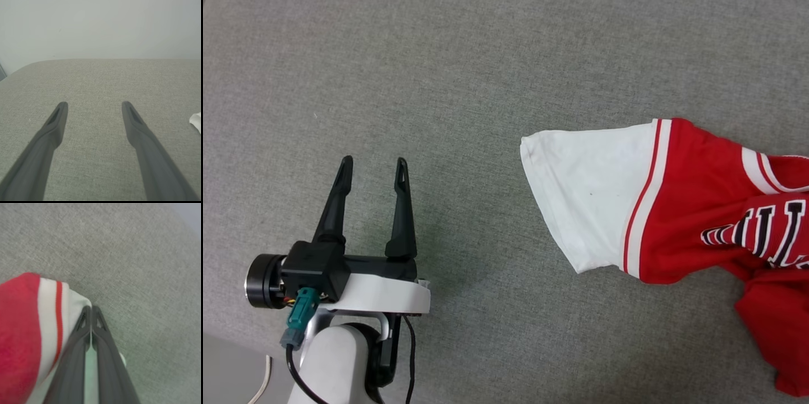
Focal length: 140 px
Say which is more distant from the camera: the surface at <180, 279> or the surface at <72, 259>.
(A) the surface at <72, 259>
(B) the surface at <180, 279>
B
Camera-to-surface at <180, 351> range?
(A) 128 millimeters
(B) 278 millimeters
A
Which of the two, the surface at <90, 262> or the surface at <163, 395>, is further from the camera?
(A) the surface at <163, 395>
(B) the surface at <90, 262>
A
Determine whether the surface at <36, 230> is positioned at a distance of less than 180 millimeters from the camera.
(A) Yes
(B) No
A
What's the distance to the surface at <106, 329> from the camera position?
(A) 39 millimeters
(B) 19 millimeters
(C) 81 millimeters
C
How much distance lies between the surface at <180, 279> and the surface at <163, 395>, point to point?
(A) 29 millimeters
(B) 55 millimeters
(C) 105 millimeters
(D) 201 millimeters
C
